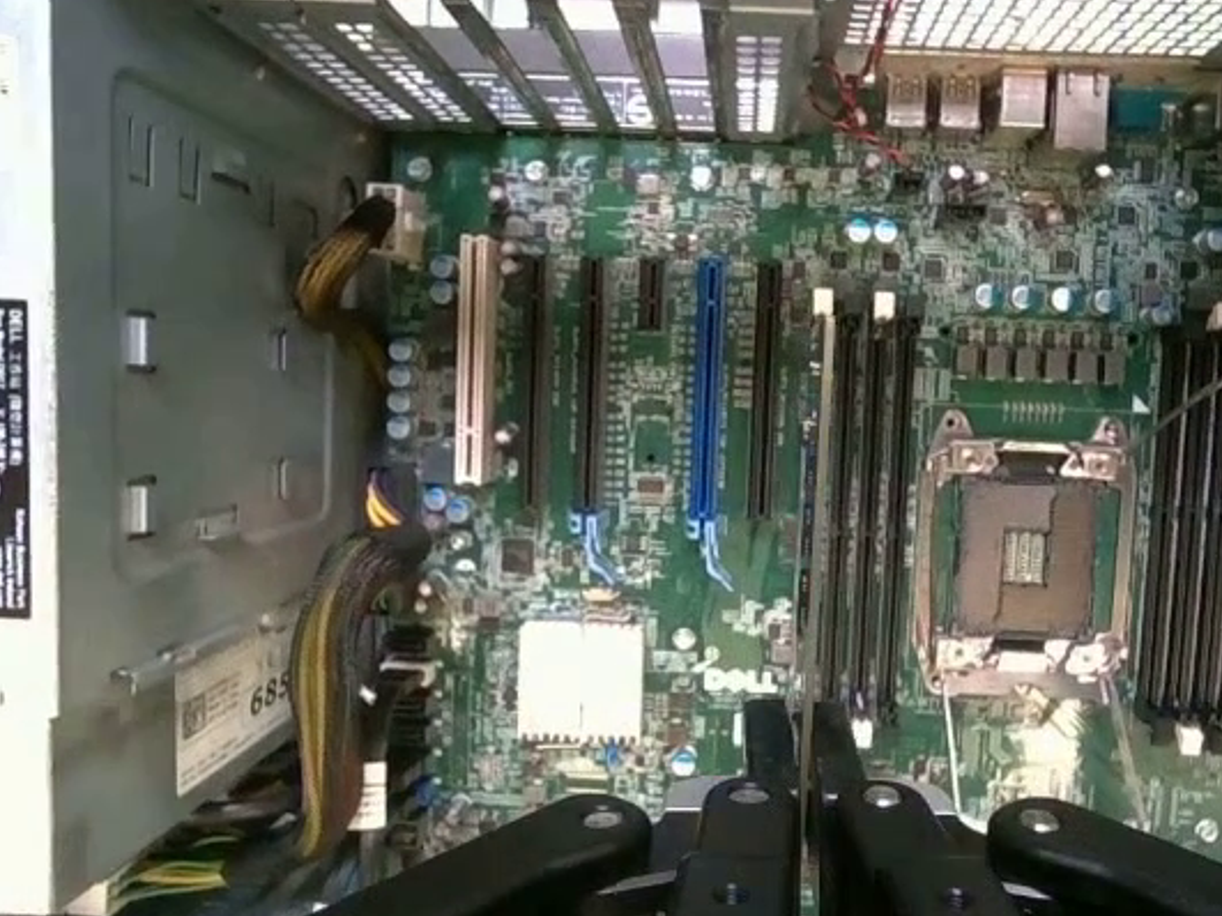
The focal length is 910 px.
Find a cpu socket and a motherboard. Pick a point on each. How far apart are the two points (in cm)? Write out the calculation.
Cpu socket: at (1027, 523), depth ≈ 32.1 cm
Motherboard: at (760, 420), depth ≈ 31.8 cm
Offset in the image plane ≈ 10.2 cm
Depth offset = 32.1 - 31.8 = 0.3 cm
Straight-line distance = √(offset in the image plane² + depth offset²) = √(10.2² + 0.3²) = 10.2 cm
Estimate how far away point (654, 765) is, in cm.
33.1
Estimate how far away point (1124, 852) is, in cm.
9.4
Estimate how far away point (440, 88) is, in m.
0.271
